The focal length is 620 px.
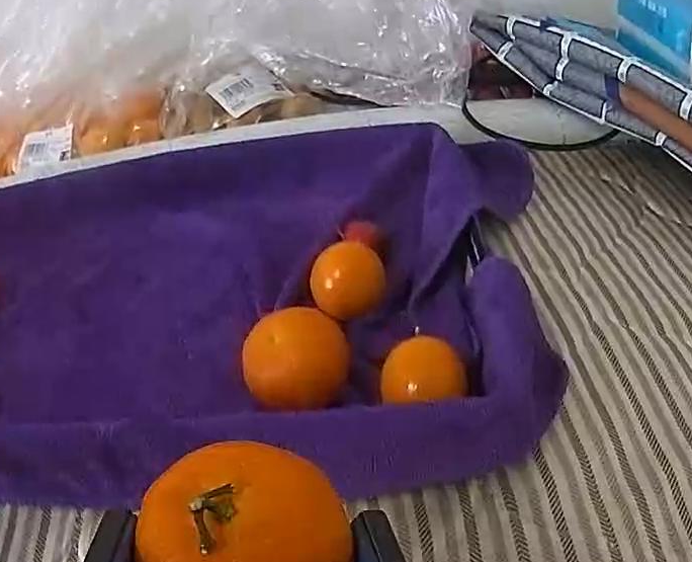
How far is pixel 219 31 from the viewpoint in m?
0.42

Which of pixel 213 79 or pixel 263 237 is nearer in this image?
pixel 263 237

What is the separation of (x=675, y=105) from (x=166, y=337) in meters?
0.29

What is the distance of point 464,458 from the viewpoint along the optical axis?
19.7cm

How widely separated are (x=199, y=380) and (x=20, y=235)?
0.625 feet

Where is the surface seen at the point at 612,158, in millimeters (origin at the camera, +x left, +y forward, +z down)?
(-176, 379, -83)

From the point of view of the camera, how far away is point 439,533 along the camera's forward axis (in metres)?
0.19

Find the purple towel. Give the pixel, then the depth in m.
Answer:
(133, 244), 0.337 m

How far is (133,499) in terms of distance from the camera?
20.5 centimetres

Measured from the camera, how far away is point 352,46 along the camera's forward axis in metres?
0.39

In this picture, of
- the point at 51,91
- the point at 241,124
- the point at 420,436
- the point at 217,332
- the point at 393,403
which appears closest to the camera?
the point at 420,436

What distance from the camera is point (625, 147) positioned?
0.39 meters

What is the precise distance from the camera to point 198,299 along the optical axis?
292 mm

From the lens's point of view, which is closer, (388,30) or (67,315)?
(67,315)

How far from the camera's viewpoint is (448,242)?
271mm

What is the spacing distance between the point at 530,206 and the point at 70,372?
258mm

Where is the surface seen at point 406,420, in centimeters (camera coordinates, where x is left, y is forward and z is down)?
(-1.9, 19.1, 4.3)

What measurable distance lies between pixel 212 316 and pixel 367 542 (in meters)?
0.19
